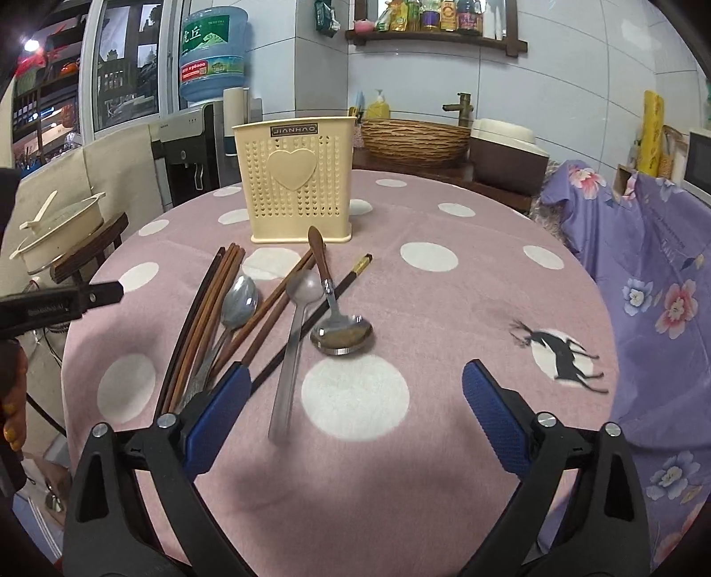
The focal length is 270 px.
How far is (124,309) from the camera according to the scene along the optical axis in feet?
0.737

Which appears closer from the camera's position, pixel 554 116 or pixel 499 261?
pixel 499 261

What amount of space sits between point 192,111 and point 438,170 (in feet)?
2.683

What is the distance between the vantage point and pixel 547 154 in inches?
20.67

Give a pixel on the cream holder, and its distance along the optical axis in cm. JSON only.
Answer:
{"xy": [299, 181], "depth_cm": 29.4}

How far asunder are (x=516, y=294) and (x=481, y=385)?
20.8cm

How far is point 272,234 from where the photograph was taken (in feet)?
1.108

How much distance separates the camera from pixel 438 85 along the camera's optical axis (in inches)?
34.63

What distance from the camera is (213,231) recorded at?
1.232 feet

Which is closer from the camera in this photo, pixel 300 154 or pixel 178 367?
pixel 178 367

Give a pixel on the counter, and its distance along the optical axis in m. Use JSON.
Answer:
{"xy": [466, 301], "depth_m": 0.249}

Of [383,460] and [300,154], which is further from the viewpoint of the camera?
[300,154]

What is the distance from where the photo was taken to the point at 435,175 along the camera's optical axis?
69.5 centimetres

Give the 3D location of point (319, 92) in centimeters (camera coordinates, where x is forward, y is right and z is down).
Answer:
(87.8, -14.7, -76.9)

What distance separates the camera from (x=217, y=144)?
28.92 inches

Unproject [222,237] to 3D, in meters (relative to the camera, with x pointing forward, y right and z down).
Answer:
(0.356, -0.192, -0.070)

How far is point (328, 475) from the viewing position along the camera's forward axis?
124mm

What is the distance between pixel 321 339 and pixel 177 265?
235mm

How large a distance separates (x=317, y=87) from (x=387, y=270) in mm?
968
